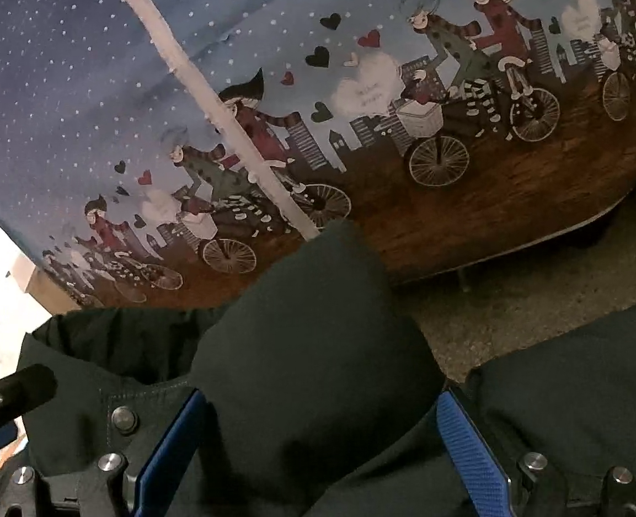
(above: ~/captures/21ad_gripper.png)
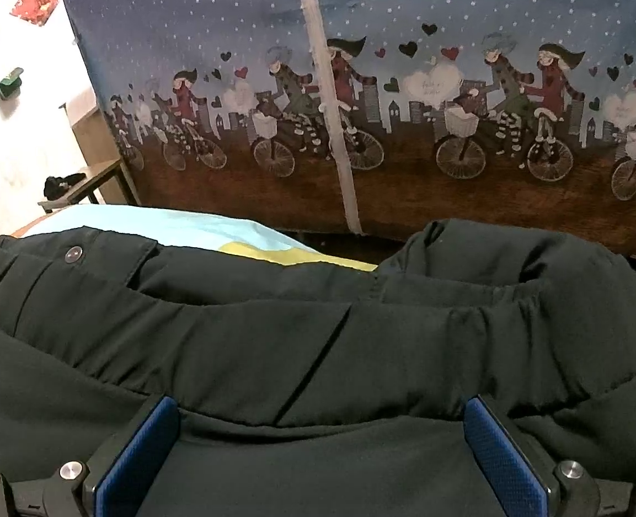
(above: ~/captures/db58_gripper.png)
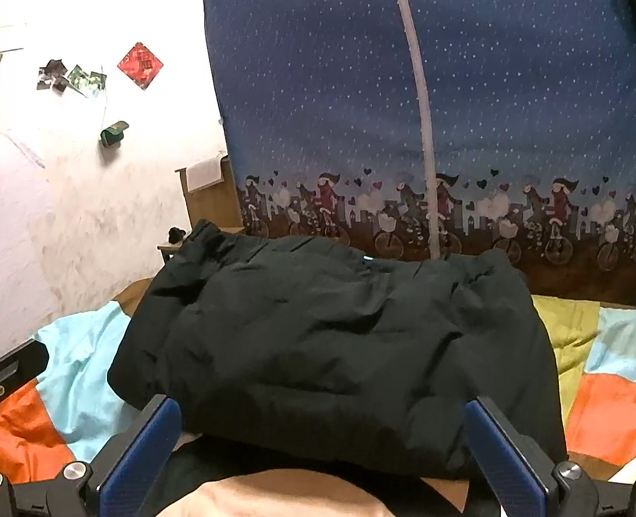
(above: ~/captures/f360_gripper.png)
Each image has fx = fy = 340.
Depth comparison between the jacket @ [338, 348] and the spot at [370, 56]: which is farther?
The spot at [370, 56].
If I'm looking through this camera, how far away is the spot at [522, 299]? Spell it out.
Thirty-one centimetres.
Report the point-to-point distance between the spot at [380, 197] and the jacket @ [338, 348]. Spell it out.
Eighty-one centimetres.
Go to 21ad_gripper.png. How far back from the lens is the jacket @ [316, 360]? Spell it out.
Ten centimetres.
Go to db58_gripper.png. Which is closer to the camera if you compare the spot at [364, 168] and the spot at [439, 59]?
The spot at [439, 59].
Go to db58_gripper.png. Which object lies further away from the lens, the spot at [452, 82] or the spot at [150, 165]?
The spot at [150, 165].
